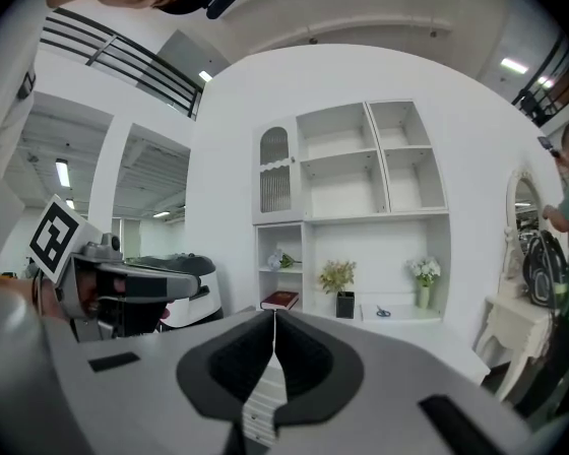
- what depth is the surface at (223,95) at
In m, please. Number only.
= 1.50
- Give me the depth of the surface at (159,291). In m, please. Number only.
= 0.11
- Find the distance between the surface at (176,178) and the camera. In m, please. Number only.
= 2.81
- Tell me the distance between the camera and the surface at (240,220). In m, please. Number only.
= 1.22
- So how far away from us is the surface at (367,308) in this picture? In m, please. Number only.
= 0.75
